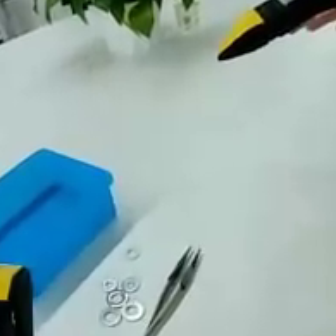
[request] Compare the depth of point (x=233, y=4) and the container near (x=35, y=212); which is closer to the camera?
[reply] container near (x=35, y=212)
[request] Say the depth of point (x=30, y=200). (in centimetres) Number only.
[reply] 41.9
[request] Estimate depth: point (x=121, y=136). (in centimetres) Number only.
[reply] 53.0
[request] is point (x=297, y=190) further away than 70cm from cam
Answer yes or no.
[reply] no
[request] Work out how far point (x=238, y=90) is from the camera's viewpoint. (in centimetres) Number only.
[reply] 61.3
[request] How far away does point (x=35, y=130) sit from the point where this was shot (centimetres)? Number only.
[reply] 57.9
